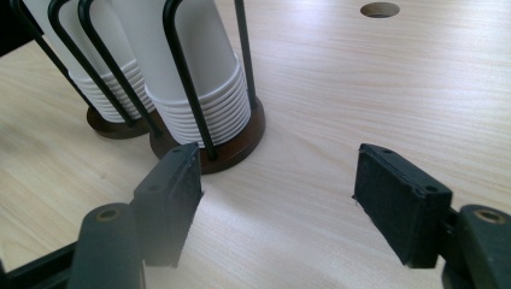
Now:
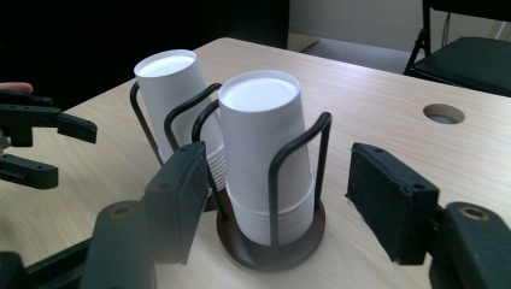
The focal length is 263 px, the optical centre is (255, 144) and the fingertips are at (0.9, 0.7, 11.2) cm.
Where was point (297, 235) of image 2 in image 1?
[232, 131]
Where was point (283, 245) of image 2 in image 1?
[219, 143]
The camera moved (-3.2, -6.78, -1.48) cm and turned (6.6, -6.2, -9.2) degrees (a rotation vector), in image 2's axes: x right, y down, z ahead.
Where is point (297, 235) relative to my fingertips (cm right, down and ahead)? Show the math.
Same point in image 1: (232, 131)
Lens distortion: small
Corrected for the turn = (232, 131) rotated by (-6.6, 6.2, 9.2) degrees = (260, 160)
Parallax in y = 160 - 235 = -75 px
Pixels from centre = 160 - 144 = 16 px
Depth = (focal length · move down - pixels from centre · move ahead) / parallax = (263 · (-6.78) - 16 · (-1.48)) / (-75) = (-1783.14 - (-23.68)) / (-75) = -1759.46 / (-75) = 23.5 cm
Right of the camera = (x - centre x) · depth / focal length = (297 - 255) · 23.5 / 263 = 3.8 cm
Down from the camera = (y - centre y) · depth / focal length = (235 - 144) · 23.5 / 263 = 8.1 cm
Offset = (right, down, depth) - fingertips = (3.8, 8.1, 23.5) - (0.9, 0.7, 11.2) = (2.9, 7.4, 12.3) cm
Would the fingertips close on that exact spot? no
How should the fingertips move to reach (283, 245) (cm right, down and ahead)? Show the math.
Same point in image 1: (219, 143)
Lens distortion: small
Corrected for the turn = (219, 143) rotated by (-6.6, 6.2, 9.2) degrees = (246, 170)
Parallax in y = 170 - 245 = -75 px
Pixels from centre = 170 - 144 = 26 px
Depth = (focal length · move down - pixels from centre · move ahead) / parallax = (263 · (-6.78) - 26 · (-1.48)) / (-75) = (-1783.14 - (-38.48)) / (-75) = -1744.66 / (-75) = 23.3 cm
Right of the camera ≈ 2.6 cm
Down from the camera ≈ 9.0 cm
Offset = (right, down, depth) - fingertips = (2.6, 9.0, 23.3) - (0.9, 0.7, 11.2) = (1.7, 8.3, 12.1) cm
Would the fingertips close on that exact spot? no
